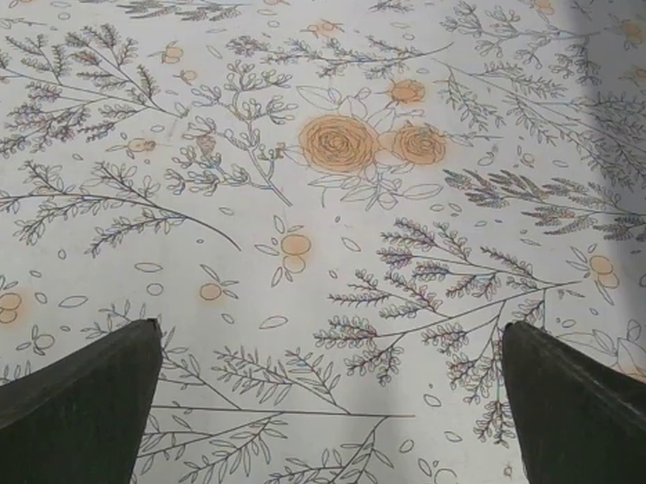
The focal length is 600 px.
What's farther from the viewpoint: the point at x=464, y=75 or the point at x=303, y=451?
the point at x=464, y=75
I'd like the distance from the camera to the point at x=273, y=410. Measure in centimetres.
around 21.6 cm
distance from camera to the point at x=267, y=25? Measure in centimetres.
around 34.7 cm
